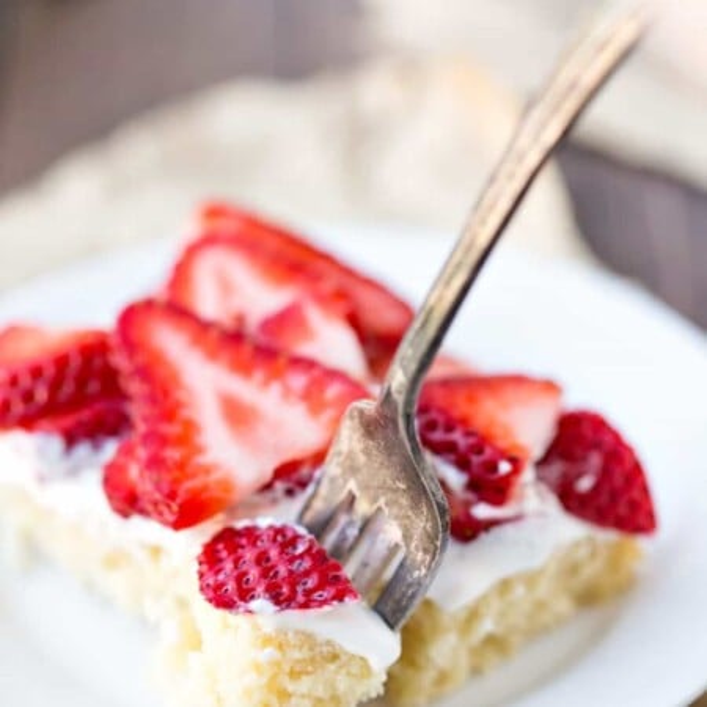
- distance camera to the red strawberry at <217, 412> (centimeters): 36
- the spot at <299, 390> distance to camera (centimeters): 37
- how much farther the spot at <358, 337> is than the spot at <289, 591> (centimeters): 7
